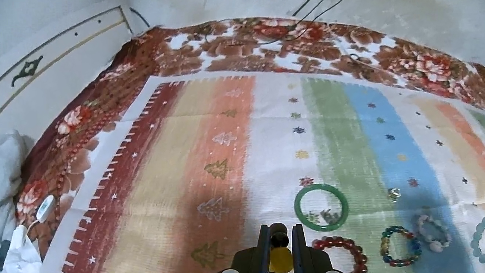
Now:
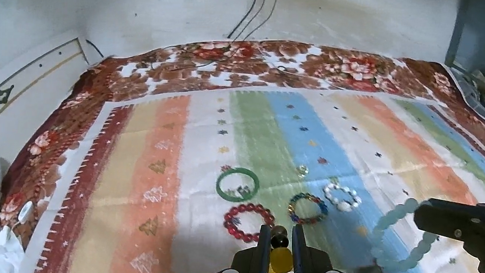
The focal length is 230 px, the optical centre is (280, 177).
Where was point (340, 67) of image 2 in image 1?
[415, 64]
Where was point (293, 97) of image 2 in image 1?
[372, 94]
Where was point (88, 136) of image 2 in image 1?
[127, 116]
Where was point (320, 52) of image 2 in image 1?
[394, 44]
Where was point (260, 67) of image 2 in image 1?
[331, 52]
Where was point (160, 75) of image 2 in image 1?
[217, 50]
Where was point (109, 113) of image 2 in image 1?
[155, 89]
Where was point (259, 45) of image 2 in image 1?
[328, 28]
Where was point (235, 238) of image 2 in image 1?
out of view
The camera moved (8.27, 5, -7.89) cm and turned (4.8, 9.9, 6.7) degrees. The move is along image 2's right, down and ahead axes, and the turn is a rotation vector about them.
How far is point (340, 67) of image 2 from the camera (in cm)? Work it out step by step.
In image 1: (415, 64)
Lens distortion: too large to triangulate
Estimated depth ≈ 90.4 cm
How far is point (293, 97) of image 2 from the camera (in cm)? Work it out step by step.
In image 1: (372, 94)
Lens distortion: too large to triangulate
Estimated depth ≈ 67.9 cm
